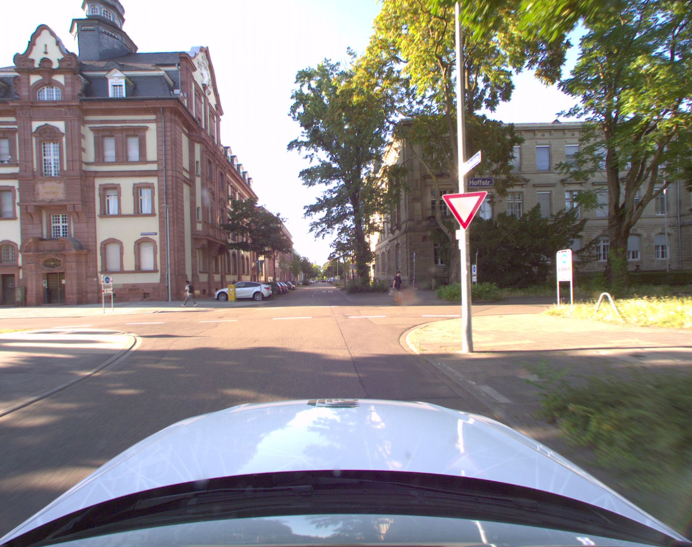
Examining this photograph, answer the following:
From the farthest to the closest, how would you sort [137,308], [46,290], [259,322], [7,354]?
1. [46,290]
2. [137,308]
3. [259,322]
4. [7,354]

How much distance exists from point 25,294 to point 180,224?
12565 mm

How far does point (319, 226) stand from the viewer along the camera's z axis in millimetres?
29870

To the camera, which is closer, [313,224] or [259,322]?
[259,322]

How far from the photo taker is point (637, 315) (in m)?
9.85

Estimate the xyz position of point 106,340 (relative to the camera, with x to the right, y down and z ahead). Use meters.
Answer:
(-6.78, 1.86, 8.37)

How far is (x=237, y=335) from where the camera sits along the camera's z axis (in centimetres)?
868

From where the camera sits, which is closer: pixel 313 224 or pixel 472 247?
pixel 472 247

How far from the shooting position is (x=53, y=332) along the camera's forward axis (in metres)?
9.84

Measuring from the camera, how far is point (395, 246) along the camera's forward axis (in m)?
37.6

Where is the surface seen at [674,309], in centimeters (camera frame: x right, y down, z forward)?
(873, 96, 882)

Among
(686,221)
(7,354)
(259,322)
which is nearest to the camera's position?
(7,354)

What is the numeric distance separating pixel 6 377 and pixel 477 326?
11038 mm

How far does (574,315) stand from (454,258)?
9747mm

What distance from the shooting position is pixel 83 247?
22.9 meters

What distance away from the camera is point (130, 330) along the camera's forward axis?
10.3 meters

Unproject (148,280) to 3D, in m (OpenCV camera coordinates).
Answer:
(-15.40, 0.56, 23.32)

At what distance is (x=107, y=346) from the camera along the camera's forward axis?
7555mm

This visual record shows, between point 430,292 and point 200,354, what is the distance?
21.8 metres

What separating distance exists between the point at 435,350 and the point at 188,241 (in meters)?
24.9

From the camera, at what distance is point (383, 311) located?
1420 cm

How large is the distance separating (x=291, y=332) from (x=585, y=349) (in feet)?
22.1
